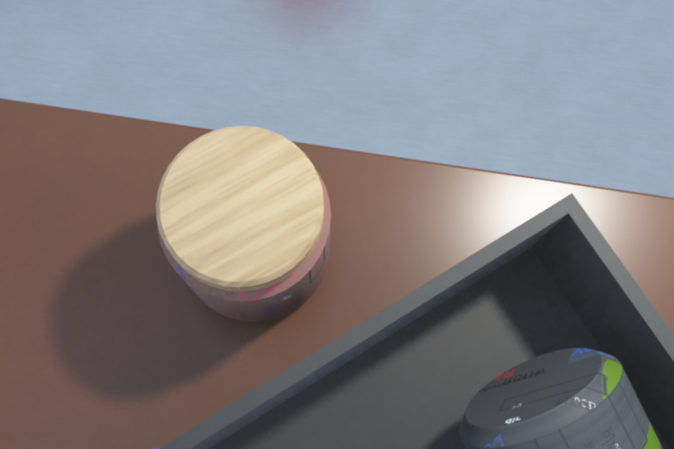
Input: What's the camera's distance to the jar at (246, 222), in cm?
Output: 35.9
Input: Along the viewing direction, how far away is pixel (242, 400), in cm?
Output: 36.0
Input: How far does pixel (547, 419) lie from the point of view of this shot, in cm?
Output: 32.7
Input: Find the distance between the jar at (246, 222) and pixel (547, 419). [cm]
Output: 14.9
